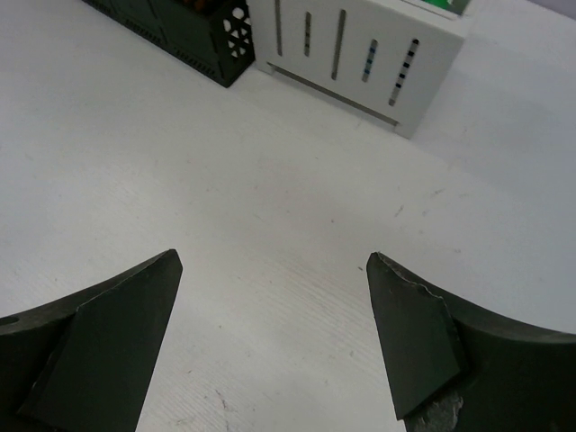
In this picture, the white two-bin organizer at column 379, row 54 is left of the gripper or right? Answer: right
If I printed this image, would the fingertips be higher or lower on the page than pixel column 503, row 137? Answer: lower
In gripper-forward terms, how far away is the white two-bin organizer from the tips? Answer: 211 mm
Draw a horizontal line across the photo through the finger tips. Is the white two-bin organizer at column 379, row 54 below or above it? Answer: above
